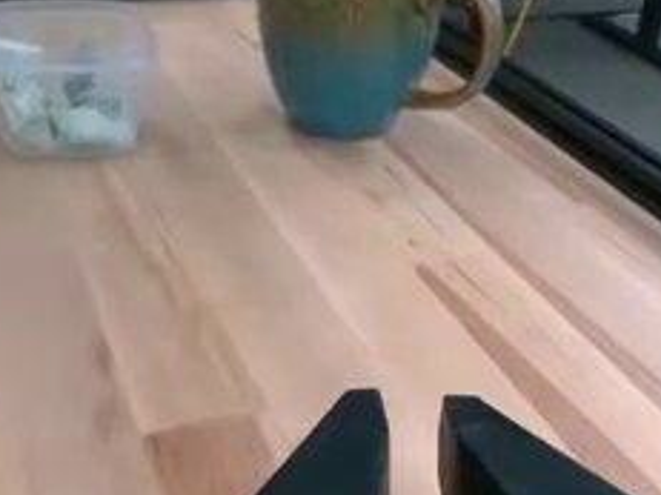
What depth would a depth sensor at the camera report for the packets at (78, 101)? 454 mm
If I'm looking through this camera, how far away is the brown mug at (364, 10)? 461 mm
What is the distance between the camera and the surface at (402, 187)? 480 mm
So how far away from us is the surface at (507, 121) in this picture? 565 mm
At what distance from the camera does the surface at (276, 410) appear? 327 mm
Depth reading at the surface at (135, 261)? 401 mm
